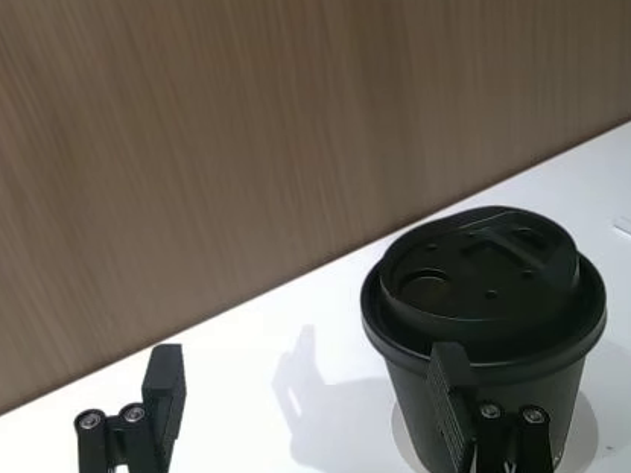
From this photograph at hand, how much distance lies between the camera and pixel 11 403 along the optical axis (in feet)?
1.20

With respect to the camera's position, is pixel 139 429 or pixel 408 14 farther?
pixel 408 14

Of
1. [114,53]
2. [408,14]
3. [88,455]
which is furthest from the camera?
[408,14]

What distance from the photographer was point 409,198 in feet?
1.52

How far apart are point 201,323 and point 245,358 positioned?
0.06 meters

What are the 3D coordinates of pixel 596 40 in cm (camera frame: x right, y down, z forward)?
(22.8, -15.9, 49.5)

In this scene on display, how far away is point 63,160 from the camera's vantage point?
32.5 cm

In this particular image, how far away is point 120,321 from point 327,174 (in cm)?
17.0

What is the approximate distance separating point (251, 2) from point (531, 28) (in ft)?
0.75

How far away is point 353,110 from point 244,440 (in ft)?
0.73

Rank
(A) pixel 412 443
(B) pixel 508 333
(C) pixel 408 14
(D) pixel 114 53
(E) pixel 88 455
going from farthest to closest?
(C) pixel 408 14
(D) pixel 114 53
(A) pixel 412 443
(B) pixel 508 333
(E) pixel 88 455

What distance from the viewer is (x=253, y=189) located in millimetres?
392

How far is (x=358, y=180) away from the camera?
1.415 ft

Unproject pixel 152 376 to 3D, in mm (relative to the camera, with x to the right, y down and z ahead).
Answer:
(-45, 38, 162)

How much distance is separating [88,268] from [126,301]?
3.5cm

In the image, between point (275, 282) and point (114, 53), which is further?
point (275, 282)

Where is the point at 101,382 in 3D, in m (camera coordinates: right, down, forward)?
(-0.138, 0.094, 0.376)

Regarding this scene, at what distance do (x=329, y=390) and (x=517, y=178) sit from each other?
261mm

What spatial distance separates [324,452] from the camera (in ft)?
0.97

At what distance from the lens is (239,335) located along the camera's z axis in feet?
1.27

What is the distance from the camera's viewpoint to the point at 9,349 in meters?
0.35

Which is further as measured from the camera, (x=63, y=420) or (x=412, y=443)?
(x=63, y=420)

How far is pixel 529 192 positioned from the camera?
474 millimetres
